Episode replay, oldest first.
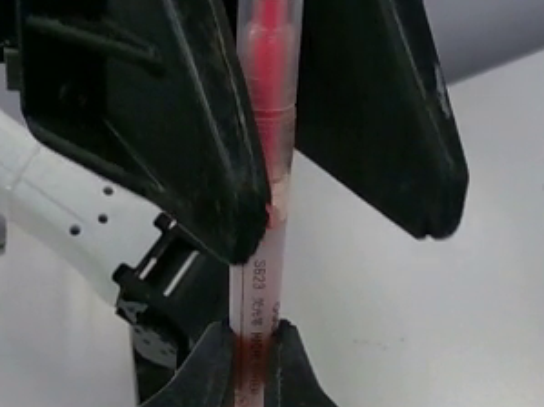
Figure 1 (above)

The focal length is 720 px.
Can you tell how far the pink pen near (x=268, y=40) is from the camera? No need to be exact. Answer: 109 mm
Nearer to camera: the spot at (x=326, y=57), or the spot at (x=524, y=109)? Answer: The spot at (x=326, y=57)
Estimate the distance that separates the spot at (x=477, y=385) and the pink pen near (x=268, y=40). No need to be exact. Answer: 438 mm
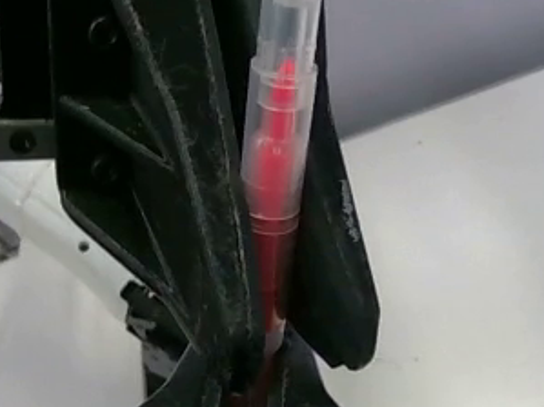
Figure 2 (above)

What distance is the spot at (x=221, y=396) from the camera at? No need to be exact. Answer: 104 mm
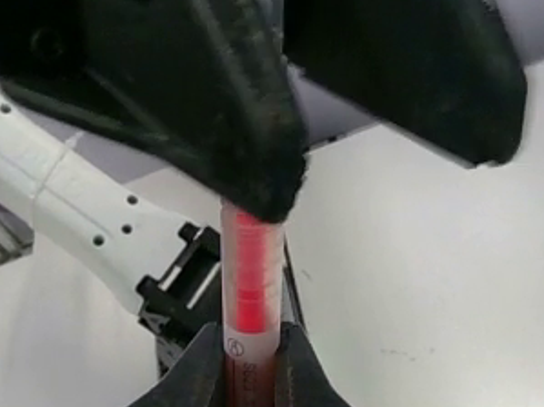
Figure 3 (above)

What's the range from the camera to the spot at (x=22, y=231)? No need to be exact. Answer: 791 mm
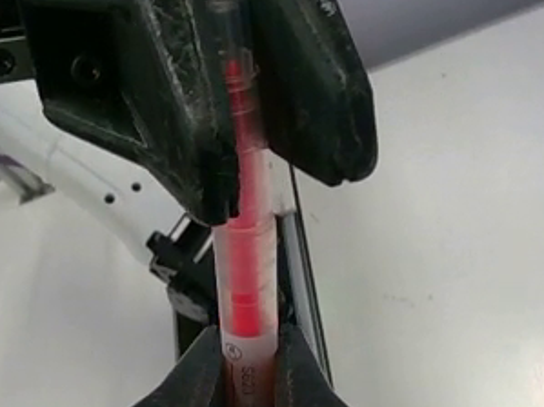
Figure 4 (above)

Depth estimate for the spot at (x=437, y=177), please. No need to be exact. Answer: 618 mm
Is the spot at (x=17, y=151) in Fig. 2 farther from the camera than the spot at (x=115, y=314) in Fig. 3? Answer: Nope
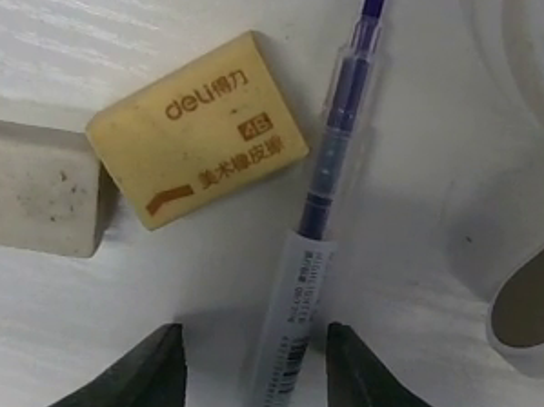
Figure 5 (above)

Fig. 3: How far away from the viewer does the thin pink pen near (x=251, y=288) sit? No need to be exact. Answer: 116 mm
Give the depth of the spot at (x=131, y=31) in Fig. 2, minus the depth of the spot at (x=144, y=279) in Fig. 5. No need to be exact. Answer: -23 mm
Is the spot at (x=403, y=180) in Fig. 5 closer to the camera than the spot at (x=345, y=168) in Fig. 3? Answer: Yep
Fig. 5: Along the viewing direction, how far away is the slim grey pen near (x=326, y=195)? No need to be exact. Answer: 135 mm
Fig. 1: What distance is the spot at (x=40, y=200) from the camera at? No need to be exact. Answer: 461 mm
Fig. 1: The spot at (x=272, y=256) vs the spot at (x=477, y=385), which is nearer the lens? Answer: The spot at (x=272, y=256)
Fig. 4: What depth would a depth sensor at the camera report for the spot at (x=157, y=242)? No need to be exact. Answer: 472 mm
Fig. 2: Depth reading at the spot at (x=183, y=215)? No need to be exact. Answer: 124 mm
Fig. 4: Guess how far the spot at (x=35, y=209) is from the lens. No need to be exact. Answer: 807 mm
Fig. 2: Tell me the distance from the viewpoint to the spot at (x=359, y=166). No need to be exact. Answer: 698 mm
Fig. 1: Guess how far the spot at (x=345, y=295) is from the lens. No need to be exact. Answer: 588 mm
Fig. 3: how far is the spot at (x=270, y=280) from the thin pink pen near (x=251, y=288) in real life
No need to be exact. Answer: 3 mm
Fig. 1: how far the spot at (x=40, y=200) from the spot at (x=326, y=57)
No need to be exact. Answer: 352 mm
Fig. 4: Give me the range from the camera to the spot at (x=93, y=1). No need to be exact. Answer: 119 mm
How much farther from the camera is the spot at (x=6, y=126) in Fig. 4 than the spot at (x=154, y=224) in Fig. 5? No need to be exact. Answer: 343 mm
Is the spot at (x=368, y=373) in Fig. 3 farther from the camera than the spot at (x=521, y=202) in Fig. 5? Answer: Yep
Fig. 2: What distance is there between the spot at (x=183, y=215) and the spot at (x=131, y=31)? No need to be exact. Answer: 32 mm
